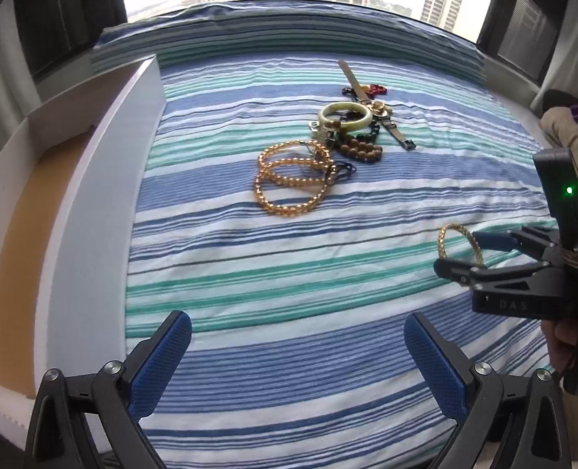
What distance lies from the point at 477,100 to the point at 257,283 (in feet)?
2.388

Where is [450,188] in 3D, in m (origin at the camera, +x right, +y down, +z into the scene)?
(0.211, -0.062, 0.280)

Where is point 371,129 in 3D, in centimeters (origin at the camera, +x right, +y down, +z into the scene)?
(11.5, -14.8, 32.2)

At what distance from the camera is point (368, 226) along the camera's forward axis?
0.245m

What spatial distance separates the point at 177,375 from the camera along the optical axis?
0.164 m

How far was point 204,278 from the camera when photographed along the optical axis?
0.684ft

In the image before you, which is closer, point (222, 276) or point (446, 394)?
point (446, 394)

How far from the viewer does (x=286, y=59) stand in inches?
18.16

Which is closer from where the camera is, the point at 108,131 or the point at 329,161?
the point at 108,131

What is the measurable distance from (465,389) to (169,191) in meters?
0.294

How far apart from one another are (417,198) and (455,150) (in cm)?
16.4

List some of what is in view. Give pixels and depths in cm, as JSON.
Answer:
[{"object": "tray", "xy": [105, 183], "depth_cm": 17.9}]

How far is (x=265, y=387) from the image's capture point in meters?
0.165

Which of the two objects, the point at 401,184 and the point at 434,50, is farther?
the point at 434,50

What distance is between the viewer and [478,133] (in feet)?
1.234

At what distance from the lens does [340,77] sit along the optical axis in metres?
0.428

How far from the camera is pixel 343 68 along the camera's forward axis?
0.368 m

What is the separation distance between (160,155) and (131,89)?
0.099 meters
